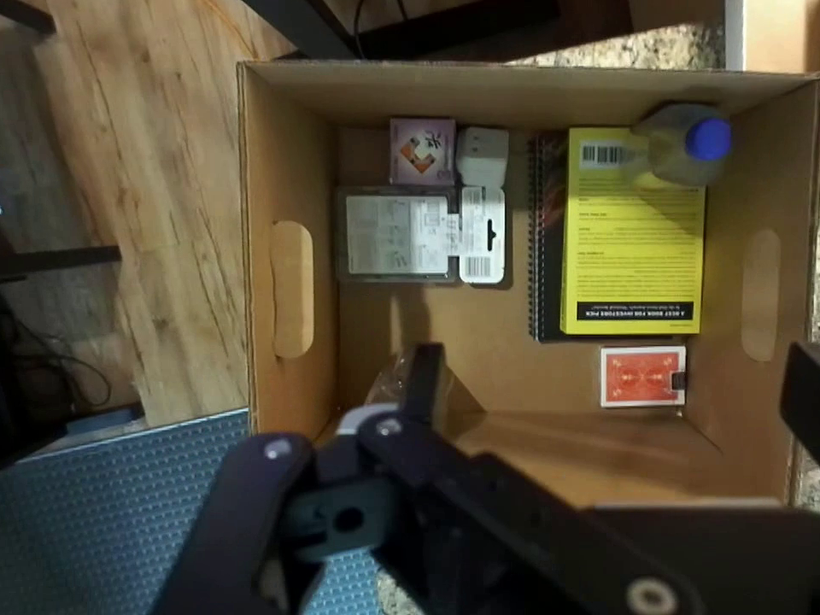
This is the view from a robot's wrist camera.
The yellow book at (635, 255) is how far from the red card pack at (642, 377) (centimetres)?
approximately 13.5 centimetres
Judging by the image, how wide do you think the red card pack is (centimetres)?
approximately 6.6 centimetres
What size is the red card pack along its longest edge (centimetres)?
approximately 9.2 centimetres
